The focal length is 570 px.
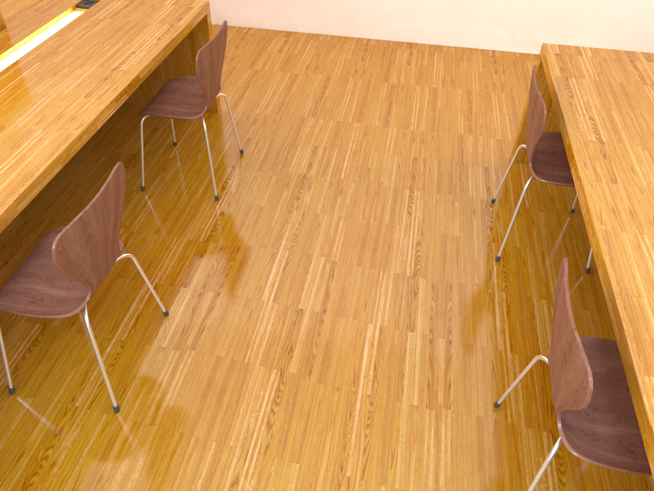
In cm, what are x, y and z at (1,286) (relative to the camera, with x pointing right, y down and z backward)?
(-125, 16, -218)

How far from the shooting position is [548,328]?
2.09 meters

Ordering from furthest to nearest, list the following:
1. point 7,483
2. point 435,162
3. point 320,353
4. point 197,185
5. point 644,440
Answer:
point 435,162 → point 197,185 → point 320,353 → point 7,483 → point 644,440

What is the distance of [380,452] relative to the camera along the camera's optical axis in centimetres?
171

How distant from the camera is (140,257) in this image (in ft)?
7.62

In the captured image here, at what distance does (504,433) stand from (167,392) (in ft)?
3.55

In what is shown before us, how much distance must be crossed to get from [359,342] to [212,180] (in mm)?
1050

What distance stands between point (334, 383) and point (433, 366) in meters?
0.35

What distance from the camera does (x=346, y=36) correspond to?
13.5 feet

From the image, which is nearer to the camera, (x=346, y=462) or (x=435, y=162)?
(x=346, y=462)

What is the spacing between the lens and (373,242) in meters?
2.43

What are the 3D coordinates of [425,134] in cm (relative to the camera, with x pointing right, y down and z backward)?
(54, -61, -311)

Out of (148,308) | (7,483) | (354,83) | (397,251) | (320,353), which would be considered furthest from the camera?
(354,83)

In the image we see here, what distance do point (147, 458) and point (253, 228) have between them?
3.57 ft

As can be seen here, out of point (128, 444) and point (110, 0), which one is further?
point (110, 0)

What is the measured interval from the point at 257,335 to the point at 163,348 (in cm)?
33

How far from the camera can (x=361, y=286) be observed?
2230 millimetres

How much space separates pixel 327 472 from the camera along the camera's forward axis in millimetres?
1660

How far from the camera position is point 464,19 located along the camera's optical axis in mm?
3914

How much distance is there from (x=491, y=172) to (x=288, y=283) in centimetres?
127

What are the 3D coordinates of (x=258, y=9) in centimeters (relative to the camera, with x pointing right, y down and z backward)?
(-50, -171, -411)

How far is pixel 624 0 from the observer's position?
3669 mm
